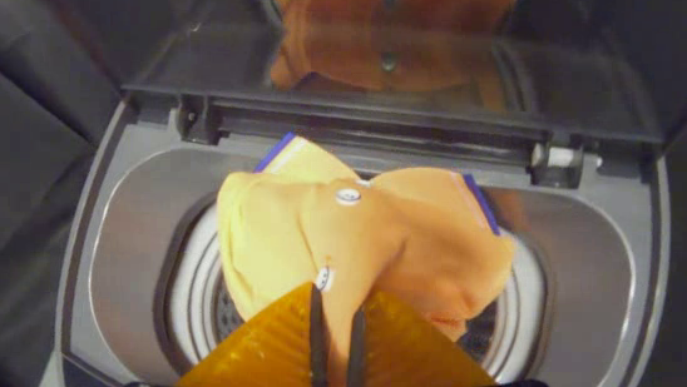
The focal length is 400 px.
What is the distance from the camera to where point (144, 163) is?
237 mm

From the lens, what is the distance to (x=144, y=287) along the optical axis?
0.858 feet

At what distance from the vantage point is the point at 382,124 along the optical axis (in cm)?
21.0

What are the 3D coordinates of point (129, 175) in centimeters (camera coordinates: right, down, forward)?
(-13.8, -0.8, 23.6)

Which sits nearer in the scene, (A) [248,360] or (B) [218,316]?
(A) [248,360]

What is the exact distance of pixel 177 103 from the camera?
231 mm

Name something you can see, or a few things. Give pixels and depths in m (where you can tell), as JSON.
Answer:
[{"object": "orange garment", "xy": [361, 242]}, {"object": "washing machine", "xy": [118, 259], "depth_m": 0.246}]

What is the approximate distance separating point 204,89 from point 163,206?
0.102 m

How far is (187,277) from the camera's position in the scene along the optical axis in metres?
0.278

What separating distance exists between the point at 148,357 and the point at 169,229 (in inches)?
4.34

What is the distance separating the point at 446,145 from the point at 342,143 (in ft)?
0.188

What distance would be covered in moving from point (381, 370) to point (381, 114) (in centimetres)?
15.0

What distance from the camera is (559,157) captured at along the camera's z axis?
0.189m

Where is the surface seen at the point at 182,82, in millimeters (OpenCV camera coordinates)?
(-98, -74, 222)

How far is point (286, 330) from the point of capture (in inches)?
4.53

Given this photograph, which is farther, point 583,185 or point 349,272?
point 583,185

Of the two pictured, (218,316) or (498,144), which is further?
(218,316)

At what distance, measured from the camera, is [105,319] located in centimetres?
22.9
